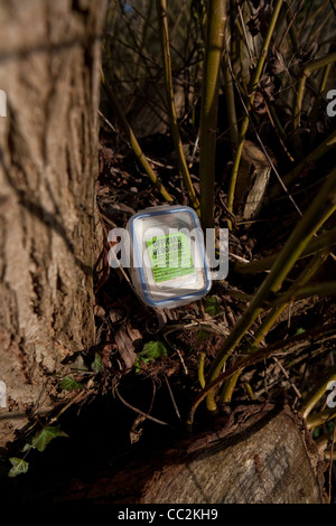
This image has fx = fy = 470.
depth to the green and white label at pixel (169, 256) (cm) = 70.9
the clear plastic container at pixel (168, 256) depth estimate (cm) = 70.8
depth of the green leaf at pixel (47, 437) (cm) = 70.8
the point at (90, 11)/the dry wood log at pixel (217, 467) closer to camera = point at (90, 11)
the point at (254, 447) → the dry wood log at pixel (217, 467) length (cm) = 6.4
d(the point at (63, 109), the green and white label at pixel (169, 256)) (cm) = 31.5
